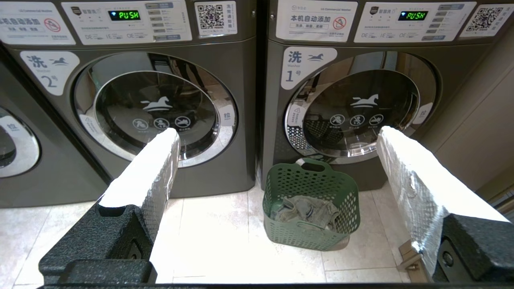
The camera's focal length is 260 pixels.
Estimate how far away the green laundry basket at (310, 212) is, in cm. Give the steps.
Physical size ≈ 39.6 cm
Endpoints: (305, 247), (319, 161)
Size in the image = sqrt((319 - 305)^2 + (247 - 161)^2) = 87 px
Distance = focal length * physical size / size in the image = 260 * 39.6 / 87 = 118.3 cm
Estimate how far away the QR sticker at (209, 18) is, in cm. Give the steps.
Physical size ≈ 9.9 cm
Endpoints: (196, 19), (235, 17)
Size in the image = sqrt((235 - 196)^2 + (19 - 17)^2) = 39 px
Distance = focal length * physical size / size in the image = 260 * 9.9 / 39 = 66.0 cm
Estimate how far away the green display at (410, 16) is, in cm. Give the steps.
Physical size ≈ 6.9 cm
Endpoints: (399, 16), (426, 16)
Size in the image = 426 - 399 = 27 px
Distance = focal length * physical size / size in the image = 260 * 6.9 / 27 = 66.4 cm
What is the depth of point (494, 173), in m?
1.345
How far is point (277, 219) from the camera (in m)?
1.277
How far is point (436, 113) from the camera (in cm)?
98.4
